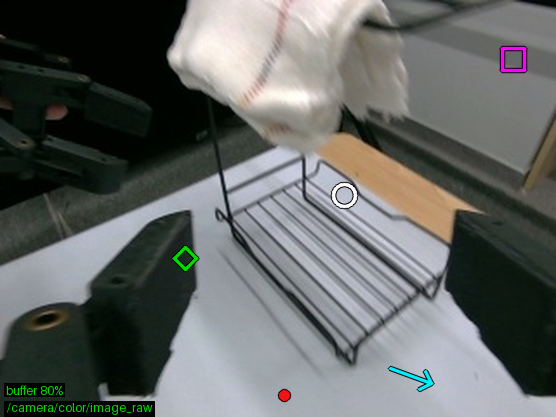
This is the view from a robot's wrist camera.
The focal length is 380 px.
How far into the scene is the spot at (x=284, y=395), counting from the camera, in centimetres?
30.3
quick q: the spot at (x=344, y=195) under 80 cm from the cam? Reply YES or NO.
YES.
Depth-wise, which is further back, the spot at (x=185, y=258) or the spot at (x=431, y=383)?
spot at (x=431, y=383)
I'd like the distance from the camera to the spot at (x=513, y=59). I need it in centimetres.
119.1
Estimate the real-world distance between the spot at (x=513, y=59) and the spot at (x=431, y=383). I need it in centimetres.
125.9
